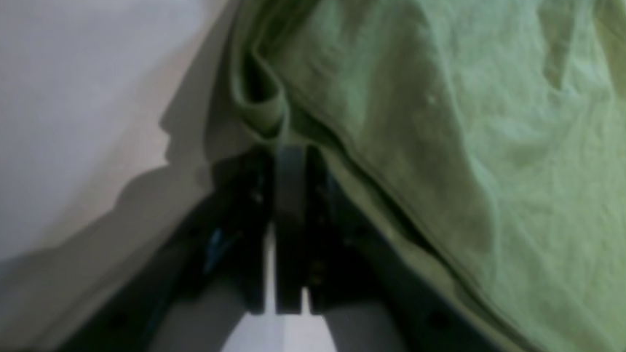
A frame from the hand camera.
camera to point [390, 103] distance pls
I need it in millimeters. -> 149 millimeters
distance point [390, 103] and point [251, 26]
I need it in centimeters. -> 5.8 centimeters
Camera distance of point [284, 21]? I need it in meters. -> 0.125 meters
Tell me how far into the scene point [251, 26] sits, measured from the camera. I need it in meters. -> 0.119 meters
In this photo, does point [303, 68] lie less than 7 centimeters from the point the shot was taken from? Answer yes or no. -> no
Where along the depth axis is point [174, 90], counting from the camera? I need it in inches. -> 4.3 inches
